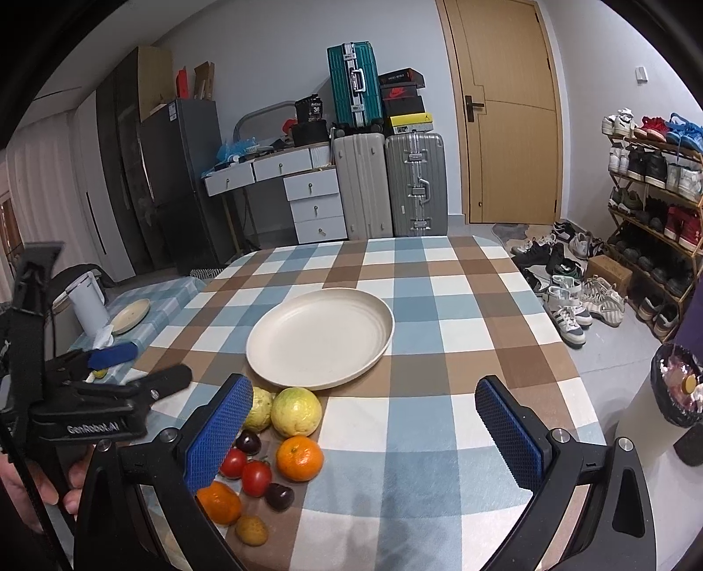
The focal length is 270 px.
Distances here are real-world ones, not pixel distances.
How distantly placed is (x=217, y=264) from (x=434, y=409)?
232.4 centimetres

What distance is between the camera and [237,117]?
6.104ft

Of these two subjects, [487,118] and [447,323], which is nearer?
[447,323]

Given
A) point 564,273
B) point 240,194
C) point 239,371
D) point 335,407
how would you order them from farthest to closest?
1. point 240,194
2. point 564,273
3. point 239,371
4. point 335,407

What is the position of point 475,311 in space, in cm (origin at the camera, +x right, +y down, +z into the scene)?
(17.2, 1.1, 39.2)

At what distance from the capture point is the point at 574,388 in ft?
0.777

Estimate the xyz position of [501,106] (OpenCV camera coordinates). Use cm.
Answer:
(124.8, -179.0, 171.4)

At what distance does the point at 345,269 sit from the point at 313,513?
46.7cm

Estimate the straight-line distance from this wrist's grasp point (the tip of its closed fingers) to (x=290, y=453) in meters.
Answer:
0.135

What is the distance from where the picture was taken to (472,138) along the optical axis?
6.386ft

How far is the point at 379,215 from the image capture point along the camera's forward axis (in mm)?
1885

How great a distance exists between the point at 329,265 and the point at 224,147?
2.018m

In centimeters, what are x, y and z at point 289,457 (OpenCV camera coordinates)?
(-6.4, 13.3, 19.9)

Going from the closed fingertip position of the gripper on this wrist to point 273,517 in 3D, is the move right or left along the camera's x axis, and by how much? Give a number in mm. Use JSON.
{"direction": "left", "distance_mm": 83}

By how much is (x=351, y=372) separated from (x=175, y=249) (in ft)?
8.424

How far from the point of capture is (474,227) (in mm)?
2243

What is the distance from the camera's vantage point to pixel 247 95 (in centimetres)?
173.7

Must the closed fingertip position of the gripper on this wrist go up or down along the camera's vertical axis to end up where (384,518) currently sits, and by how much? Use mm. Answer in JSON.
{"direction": "down", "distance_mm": 142}

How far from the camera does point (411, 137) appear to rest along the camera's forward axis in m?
1.583

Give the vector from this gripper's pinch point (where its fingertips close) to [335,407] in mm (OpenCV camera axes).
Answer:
(-33, 78, 153)

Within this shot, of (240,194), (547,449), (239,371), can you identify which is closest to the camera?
(547,449)

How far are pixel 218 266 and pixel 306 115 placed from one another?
145.3 centimetres

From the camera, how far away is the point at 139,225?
6.463ft

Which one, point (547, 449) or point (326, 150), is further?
point (326, 150)

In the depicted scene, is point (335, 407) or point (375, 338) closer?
point (335, 407)

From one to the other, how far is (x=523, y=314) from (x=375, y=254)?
0.357 m

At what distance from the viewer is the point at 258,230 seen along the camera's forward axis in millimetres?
2386
